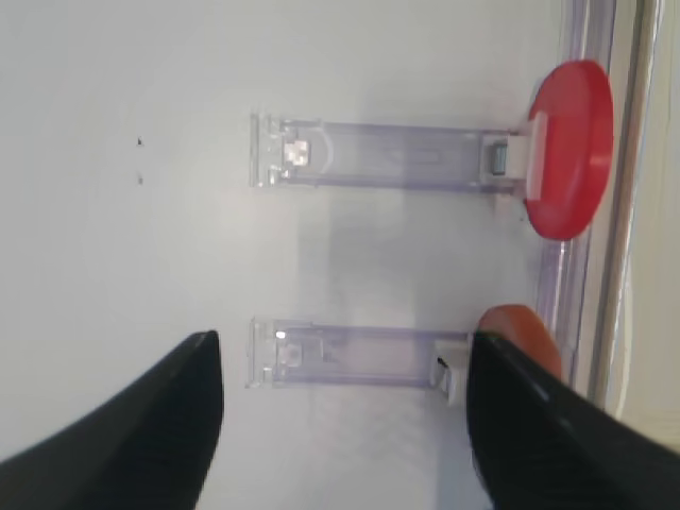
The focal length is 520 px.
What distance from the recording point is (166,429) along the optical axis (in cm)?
8.7

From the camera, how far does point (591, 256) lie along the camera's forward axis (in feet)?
0.980

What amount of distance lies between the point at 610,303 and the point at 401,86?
17.1cm

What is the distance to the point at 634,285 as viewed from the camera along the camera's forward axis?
30.1 centimetres

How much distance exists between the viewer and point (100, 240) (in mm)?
296

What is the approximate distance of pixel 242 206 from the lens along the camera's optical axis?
0.294 meters

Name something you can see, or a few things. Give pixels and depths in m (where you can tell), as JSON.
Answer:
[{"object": "tomato slice", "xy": [572, 149], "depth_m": 0.226}, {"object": "clear rack", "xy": [383, 153]}]

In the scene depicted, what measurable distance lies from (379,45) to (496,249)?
0.131m

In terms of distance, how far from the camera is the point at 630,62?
0.283 meters

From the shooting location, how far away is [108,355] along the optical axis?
305mm

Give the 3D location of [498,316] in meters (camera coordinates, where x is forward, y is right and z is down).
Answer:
(0.256, 0.077, 0.042)

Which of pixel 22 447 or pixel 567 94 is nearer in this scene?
pixel 567 94

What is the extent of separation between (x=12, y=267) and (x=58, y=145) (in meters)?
0.075

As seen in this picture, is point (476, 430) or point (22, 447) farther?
point (22, 447)

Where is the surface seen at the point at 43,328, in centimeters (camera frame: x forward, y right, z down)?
(30.3, -17.2, 5.6)

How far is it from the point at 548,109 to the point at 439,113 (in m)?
0.060

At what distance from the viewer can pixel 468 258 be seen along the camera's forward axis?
29.8 centimetres

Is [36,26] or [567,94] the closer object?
[567,94]
